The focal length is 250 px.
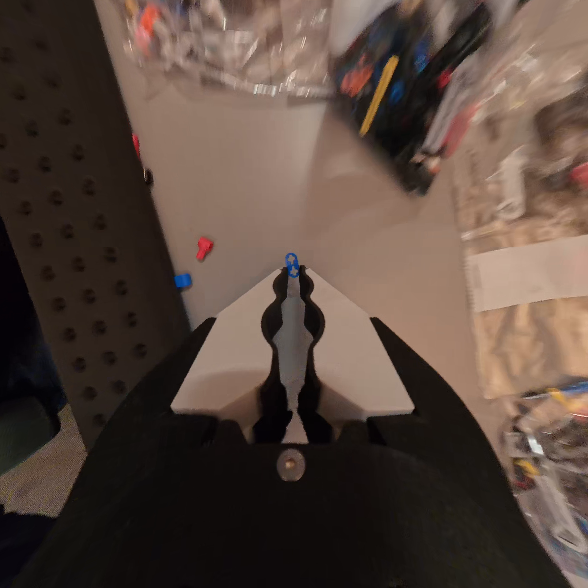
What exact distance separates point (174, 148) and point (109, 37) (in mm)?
82

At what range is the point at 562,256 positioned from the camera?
0.539ft

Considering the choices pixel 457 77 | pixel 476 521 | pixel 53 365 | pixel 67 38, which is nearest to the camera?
pixel 476 521

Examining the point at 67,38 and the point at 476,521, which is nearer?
the point at 476,521

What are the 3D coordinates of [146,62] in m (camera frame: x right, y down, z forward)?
(-0.100, -0.156, 0.167)

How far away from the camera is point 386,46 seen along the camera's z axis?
121mm

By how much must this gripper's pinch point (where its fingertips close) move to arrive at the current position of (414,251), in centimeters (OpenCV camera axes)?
(8.5, -1.5, 2.2)

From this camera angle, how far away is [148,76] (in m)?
0.168

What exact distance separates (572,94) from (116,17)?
0.978 feet

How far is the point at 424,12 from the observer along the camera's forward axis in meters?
0.113

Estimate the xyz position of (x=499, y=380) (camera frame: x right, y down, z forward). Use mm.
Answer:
(150, 64, 181)

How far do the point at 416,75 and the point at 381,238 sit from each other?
87 mm

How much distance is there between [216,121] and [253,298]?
14.2cm

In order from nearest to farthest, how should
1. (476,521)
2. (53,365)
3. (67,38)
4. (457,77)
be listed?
(476,521) < (457,77) < (67,38) < (53,365)

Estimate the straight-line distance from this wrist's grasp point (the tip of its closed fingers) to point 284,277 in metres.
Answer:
0.030

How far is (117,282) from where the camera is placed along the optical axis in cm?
16.2

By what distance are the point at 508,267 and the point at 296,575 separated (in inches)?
8.20

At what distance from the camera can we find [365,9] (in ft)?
0.277

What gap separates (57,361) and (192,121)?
19.3 cm

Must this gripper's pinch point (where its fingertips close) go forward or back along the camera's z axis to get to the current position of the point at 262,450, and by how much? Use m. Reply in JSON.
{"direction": "back", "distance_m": 0.101}

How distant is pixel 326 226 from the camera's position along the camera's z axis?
0.175m

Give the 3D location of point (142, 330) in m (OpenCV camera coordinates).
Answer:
(-0.101, 0.024, 0.165)

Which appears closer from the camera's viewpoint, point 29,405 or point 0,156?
point 0,156

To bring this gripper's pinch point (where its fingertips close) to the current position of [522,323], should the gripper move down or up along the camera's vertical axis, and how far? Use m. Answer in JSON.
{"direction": "down", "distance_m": 0.036}

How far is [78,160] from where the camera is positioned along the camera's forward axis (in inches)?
6.09

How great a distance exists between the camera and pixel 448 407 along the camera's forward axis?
64 mm
